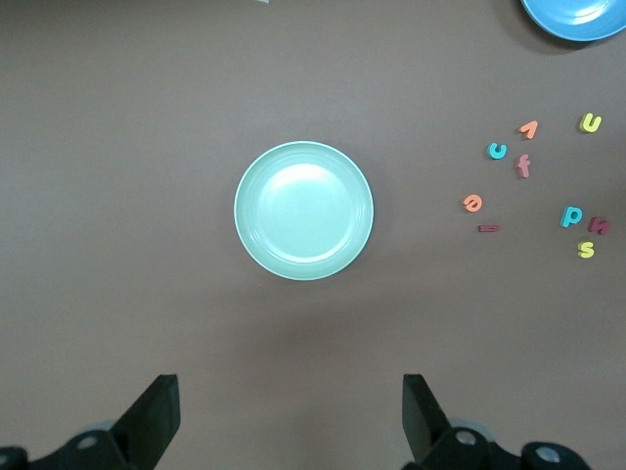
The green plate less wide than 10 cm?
No.
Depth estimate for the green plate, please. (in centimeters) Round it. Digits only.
56
